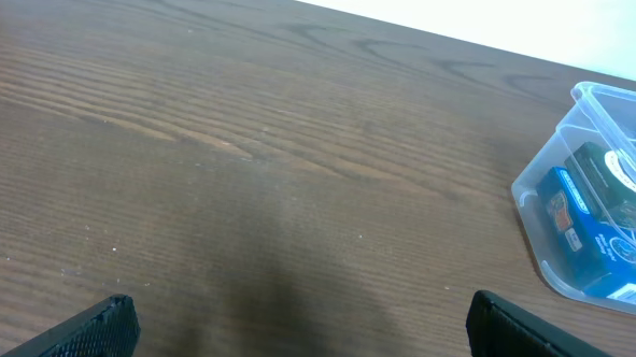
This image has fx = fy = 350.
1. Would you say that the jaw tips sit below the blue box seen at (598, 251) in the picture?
yes
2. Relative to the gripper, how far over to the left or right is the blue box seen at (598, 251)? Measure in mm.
right by 188
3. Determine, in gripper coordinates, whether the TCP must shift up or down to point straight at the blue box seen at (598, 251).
down
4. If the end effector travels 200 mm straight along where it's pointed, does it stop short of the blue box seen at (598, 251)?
no
